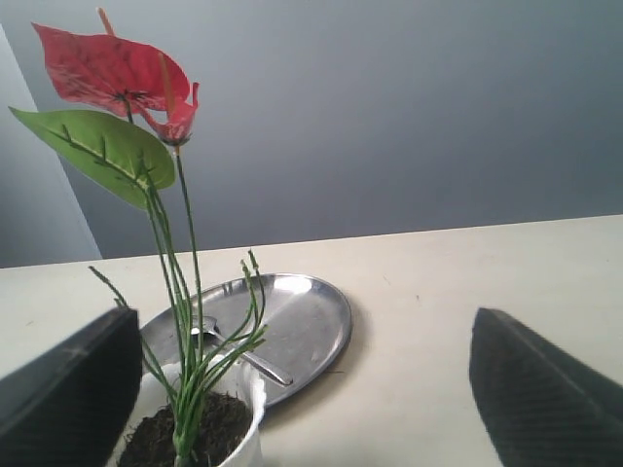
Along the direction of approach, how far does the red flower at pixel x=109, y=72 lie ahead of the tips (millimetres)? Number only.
244
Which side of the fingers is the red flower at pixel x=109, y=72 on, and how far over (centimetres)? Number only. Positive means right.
-13.4
